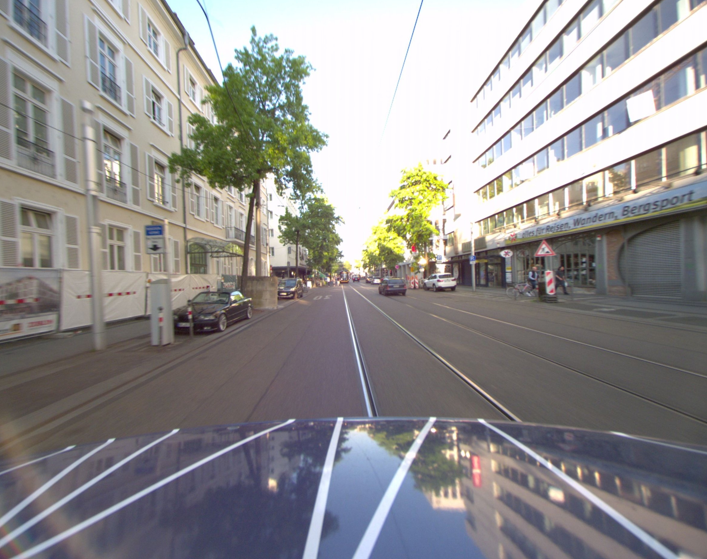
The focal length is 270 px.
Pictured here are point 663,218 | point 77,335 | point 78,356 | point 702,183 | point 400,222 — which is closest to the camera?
point 78,356

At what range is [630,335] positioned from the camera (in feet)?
23.4

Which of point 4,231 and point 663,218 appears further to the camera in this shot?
point 663,218

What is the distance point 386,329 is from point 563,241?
19.2 metres

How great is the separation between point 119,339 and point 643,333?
14662 mm

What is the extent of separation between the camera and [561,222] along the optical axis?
57.5 ft

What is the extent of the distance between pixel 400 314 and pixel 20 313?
38.8ft

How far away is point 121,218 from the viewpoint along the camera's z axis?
11.1 meters

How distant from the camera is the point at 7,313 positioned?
21.0ft

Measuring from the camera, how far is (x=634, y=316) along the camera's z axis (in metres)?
9.86

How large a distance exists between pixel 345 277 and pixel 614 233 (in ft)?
207

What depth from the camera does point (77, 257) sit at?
898cm

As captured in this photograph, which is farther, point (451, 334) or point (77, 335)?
point (77, 335)

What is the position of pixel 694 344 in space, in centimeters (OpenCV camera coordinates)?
(736, 141, 629)

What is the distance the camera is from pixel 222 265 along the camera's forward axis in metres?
20.6

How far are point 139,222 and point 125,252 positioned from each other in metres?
1.60

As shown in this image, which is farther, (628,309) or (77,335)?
(628,309)

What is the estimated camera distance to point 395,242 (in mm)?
51792

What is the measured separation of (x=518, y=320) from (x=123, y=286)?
47.3 feet

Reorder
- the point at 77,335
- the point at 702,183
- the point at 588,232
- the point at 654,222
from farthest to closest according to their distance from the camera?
the point at 588,232
the point at 654,222
the point at 702,183
the point at 77,335

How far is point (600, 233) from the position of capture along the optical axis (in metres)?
15.6

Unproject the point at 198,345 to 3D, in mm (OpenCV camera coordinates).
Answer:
(-4295, 1823, 7338)

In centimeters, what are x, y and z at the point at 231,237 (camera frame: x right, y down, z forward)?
(-1051, -359, 2299)
